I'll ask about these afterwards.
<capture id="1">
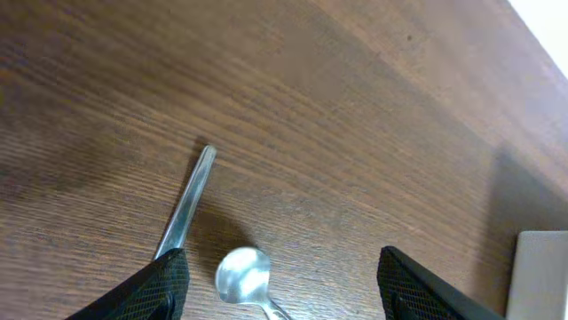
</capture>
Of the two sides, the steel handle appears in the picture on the left.
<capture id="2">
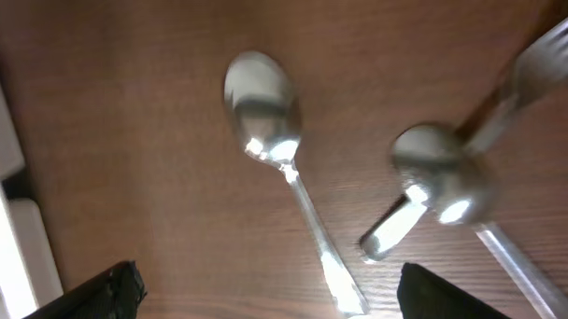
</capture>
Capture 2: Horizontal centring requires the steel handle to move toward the left.
